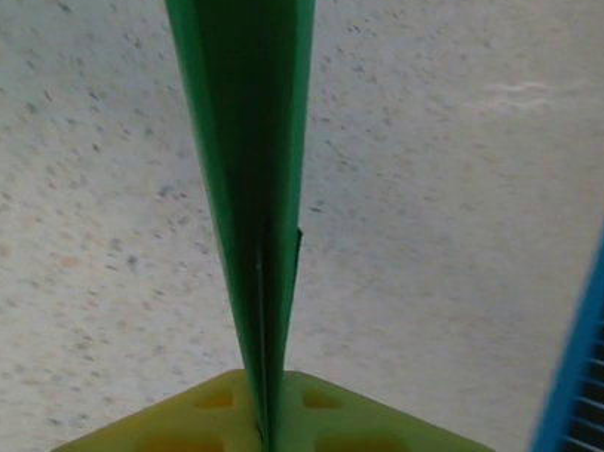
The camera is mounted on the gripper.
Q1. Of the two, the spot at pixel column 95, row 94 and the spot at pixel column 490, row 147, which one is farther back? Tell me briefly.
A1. It would be the spot at pixel column 490, row 147.

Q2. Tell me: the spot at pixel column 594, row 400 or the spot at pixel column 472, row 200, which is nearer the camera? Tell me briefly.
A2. I'd say the spot at pixel column 472, row 200.

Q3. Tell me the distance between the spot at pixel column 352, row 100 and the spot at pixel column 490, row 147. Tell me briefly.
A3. The distance is about 136 mm.

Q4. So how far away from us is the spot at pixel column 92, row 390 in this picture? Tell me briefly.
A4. I'd estimate 233 mm.

